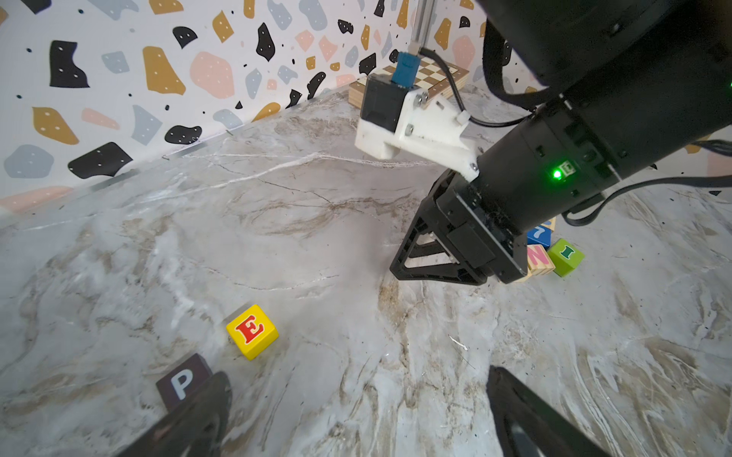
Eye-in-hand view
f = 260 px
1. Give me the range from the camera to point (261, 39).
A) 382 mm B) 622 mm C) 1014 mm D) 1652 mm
A
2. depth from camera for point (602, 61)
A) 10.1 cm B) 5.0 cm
A
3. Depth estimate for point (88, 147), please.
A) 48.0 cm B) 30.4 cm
B
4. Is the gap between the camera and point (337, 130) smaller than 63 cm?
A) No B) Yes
B
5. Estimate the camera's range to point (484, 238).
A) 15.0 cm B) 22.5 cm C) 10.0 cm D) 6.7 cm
A
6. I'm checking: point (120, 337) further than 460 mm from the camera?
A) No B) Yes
A
